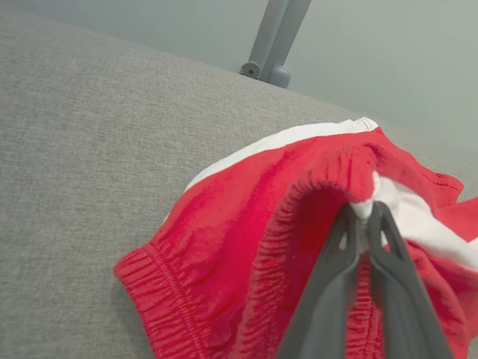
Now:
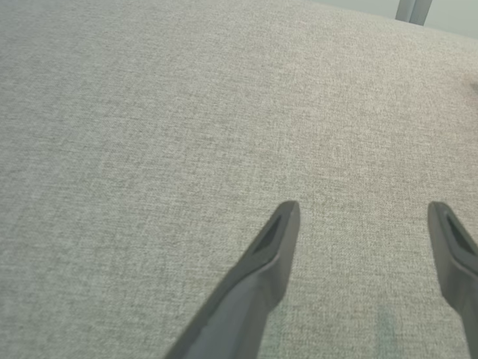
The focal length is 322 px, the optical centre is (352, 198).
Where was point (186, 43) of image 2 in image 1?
out of view
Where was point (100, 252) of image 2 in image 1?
out of view
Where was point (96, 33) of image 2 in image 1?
out of view
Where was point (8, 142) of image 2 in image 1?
out of view
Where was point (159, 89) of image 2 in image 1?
out of view
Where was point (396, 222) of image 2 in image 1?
out of view
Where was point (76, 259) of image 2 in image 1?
out of view
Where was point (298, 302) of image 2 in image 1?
out of view
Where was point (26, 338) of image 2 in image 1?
out of view
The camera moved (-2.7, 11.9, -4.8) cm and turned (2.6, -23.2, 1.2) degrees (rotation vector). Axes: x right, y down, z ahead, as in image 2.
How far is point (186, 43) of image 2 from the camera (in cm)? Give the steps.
Same point in image 1: out of view, so can't triangulate
Estimated depth: about 22.3 cm
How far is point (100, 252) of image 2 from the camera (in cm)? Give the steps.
Same point in image 1: out of view, so can't triangulate
Estimated depth: about 12.3 cm
